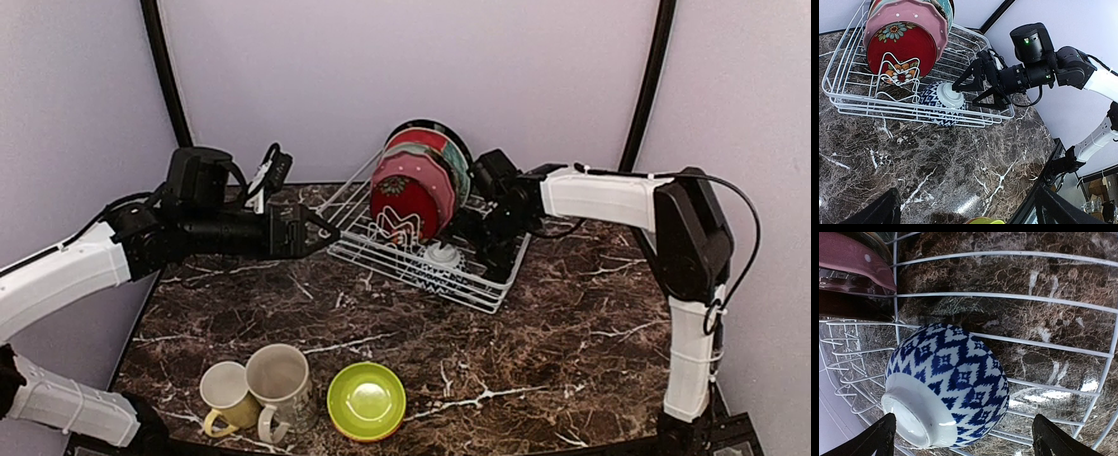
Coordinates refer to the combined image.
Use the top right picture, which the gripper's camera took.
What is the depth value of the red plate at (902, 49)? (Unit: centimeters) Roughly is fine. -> 31 centimeters
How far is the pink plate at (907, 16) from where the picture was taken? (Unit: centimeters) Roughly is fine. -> 29 centimeters
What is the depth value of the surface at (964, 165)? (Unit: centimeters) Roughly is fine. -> 38 centimeters
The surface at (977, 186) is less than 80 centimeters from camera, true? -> Yes
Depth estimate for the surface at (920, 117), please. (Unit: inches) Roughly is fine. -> 15 inches
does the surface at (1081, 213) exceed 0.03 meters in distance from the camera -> Yes
